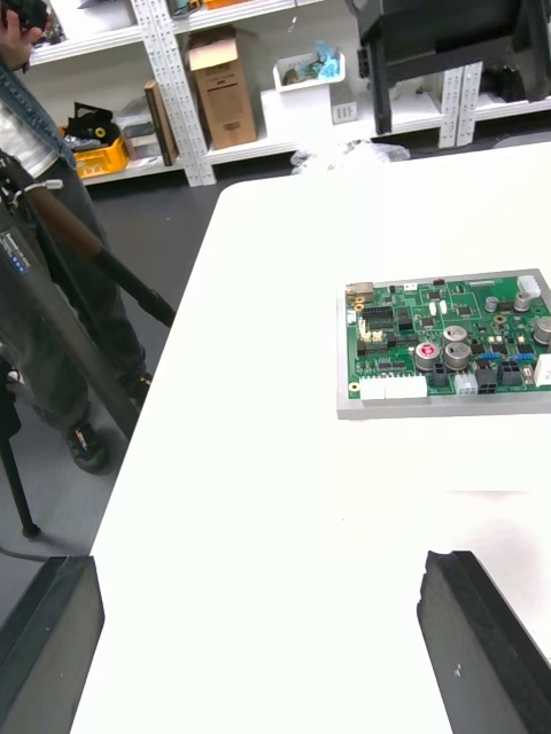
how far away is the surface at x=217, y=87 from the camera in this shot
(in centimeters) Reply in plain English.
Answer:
The camera sees the surface at x=217, y=87 at a depth of 227.9 centimeters.
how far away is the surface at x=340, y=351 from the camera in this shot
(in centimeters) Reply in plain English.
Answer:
The camera sees the surface at x=340, y=351 at a depth of 40.7 centimeters.
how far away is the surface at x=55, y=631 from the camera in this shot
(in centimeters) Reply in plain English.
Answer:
The camera sees the surface at x=55, y=631 at a depth of 8.0 centimeters.
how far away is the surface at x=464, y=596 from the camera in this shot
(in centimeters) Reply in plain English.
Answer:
The camera sees the surface at x=464, y=596 at a depth of 9.0 centimeters.
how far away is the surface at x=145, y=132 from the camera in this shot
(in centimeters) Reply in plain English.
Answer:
The camera sees the surface at x=145, y=132 at a depth of 247.7 centimeters.
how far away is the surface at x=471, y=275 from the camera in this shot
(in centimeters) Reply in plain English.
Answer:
The camera sees the surface at x=471, y=275 at a depth of 44.2 centimeters.
